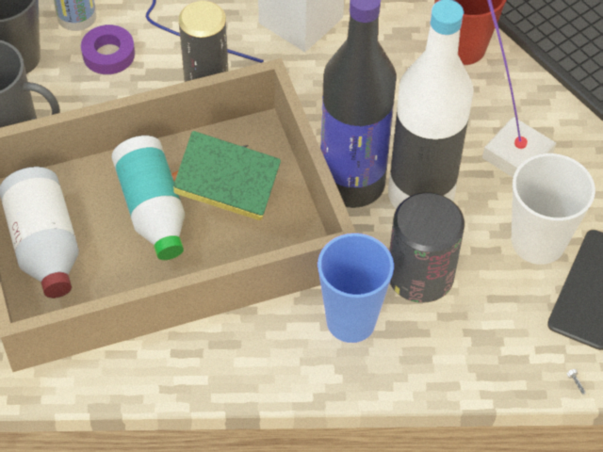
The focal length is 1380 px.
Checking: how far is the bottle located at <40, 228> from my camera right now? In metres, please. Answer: 1.46
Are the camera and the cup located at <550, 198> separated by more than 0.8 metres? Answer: yes
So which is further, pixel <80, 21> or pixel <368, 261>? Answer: pixel <80, 21>
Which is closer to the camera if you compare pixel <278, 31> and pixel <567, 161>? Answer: pixel <567, 161>
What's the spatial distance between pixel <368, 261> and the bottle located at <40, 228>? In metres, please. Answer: 0.35
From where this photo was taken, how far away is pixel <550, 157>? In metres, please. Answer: 1.47
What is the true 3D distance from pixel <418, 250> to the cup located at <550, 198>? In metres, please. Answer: 0.20
